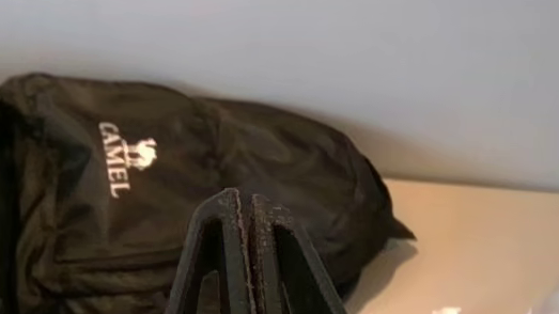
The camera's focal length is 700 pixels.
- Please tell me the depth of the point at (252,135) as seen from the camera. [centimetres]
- Approx. 72.2 centimetres
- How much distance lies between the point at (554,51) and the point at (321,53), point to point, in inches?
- Approx. 8.7 inches
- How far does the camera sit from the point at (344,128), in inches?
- Approx. 31.3 inches
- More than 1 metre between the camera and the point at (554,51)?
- No
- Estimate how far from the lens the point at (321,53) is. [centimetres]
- Approx. 72.6 centimetres
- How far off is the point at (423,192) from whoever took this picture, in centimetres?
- Approx. 83.1 centimetres
